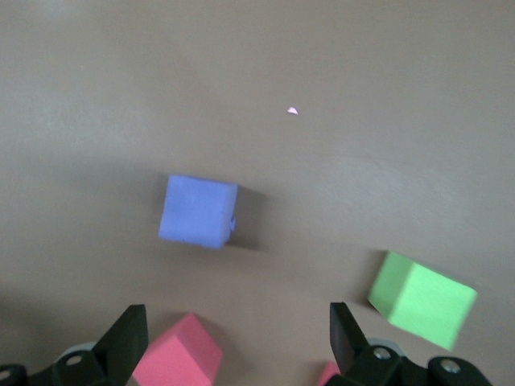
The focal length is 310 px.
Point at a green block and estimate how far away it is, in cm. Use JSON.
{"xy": [422, 298], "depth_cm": 28.0}
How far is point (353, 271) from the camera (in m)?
0.342
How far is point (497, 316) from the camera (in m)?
0.333
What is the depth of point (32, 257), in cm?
36.9
